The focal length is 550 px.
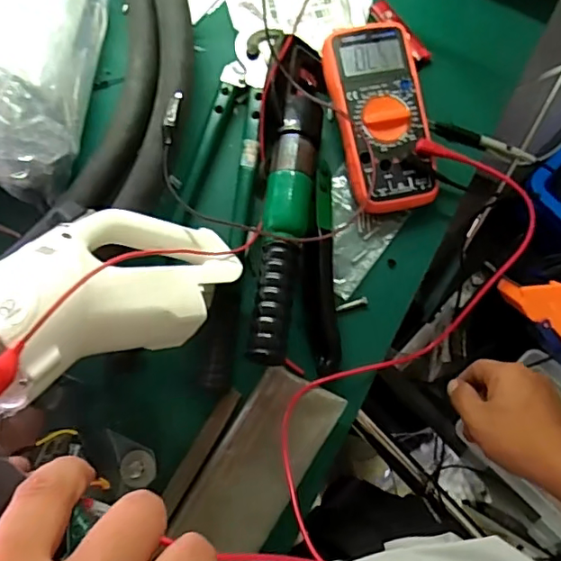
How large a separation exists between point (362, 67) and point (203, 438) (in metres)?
0.360

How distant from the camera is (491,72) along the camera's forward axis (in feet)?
1.765

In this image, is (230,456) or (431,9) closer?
(230,456)

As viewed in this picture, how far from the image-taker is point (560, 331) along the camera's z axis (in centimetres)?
51.6

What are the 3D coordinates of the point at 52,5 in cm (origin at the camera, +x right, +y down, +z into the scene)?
(-20.7, -24.9, 49.8)

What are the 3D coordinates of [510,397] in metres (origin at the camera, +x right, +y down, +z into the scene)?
(0.173, 0.088, 0.414)

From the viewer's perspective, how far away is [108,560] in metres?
0.188

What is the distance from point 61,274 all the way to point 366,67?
327 mm

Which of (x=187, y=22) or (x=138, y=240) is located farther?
(x=187, y=22)

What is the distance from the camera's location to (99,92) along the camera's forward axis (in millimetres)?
544

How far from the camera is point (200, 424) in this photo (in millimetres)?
473

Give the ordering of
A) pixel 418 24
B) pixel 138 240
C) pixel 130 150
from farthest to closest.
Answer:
pixel 418 24
pixel 130 150
pixel 138 240

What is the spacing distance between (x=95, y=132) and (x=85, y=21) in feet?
0.362

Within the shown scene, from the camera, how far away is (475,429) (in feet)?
1.414

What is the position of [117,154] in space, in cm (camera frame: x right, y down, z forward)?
(-14.5, -11.2, 48.9)

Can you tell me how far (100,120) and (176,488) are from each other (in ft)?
1.158

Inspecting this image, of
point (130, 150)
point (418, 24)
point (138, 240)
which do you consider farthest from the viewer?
point (418, 24)

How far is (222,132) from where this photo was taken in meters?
0.531

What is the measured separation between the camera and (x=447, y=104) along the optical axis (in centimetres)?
53.7

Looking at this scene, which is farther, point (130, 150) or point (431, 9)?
point (431, 9)

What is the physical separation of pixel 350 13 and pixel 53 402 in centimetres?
45.3

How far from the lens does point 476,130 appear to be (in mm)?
526

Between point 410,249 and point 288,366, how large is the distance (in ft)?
0.509
